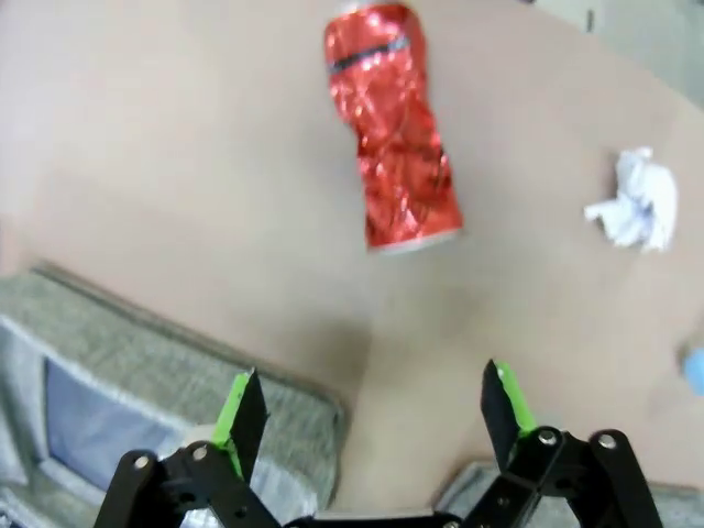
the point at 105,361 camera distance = 18 centimetres
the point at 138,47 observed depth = 23 centimetres
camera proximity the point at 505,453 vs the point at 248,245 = The point at 505,453
